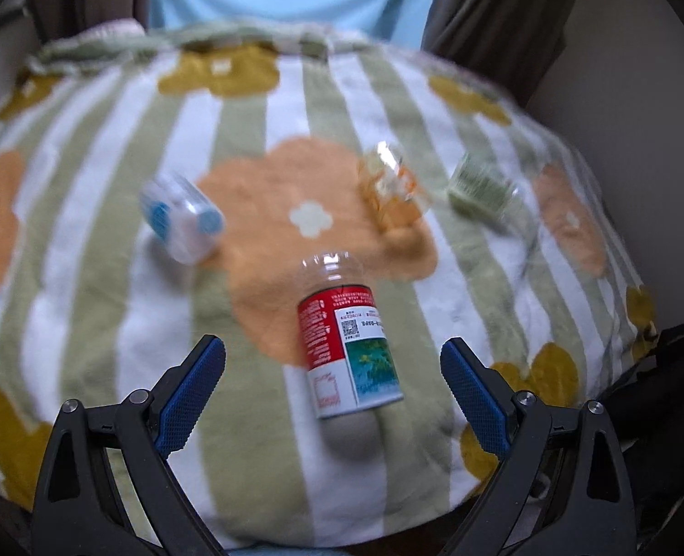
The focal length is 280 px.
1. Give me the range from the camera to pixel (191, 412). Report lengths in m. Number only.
0.08
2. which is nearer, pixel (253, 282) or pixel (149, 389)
pixel (149, 389)
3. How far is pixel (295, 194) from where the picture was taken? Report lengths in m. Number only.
0.31
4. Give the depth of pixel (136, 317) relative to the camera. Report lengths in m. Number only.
0.20
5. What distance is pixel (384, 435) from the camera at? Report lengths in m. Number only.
0.21
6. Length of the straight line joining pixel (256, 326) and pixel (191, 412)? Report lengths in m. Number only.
0.16
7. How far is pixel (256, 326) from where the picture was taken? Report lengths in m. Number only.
0.23
